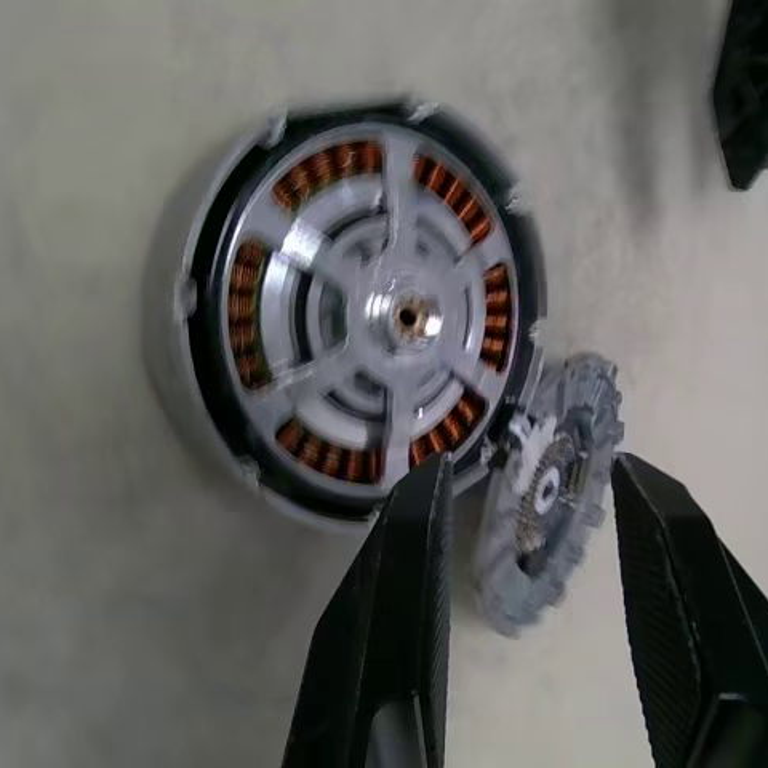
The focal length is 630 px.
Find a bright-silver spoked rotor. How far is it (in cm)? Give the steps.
Location: (380, 303)
Edge pixels: (369, 124), (369, 496)
Apparent size = 496 - 124 = 372 px
True size ~ 6.9 cm
Distance = focal length * true size / apparent size = 630 * 6.9 / 372 = 11.7 cm
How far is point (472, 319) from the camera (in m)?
0.134
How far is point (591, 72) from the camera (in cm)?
17.5
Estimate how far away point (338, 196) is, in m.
0.112
